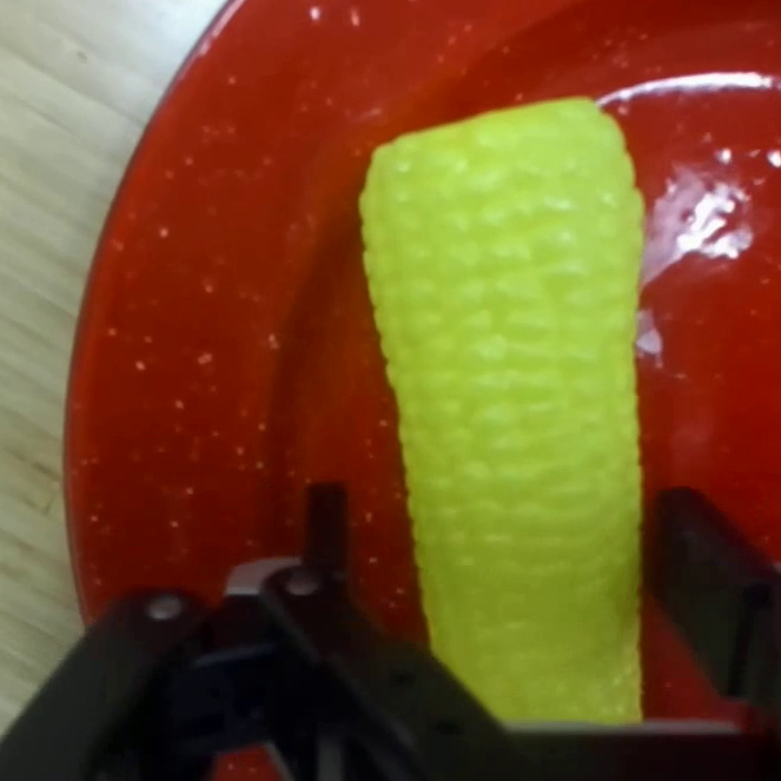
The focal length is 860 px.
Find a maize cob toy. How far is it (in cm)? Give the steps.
Position in the image: (500, 198)
Edge pixels: (399, 410), (635, 410)
Size in pixels = 635 − 399 = 236 px
Actual size ≈ 3.8 cm
Depth = focal length × actual size ÷ size in pixels = 860 × 3.8 ÷ 236 = 13.8 cm
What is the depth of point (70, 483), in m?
0.153
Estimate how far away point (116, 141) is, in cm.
16.3
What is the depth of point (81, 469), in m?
0.152
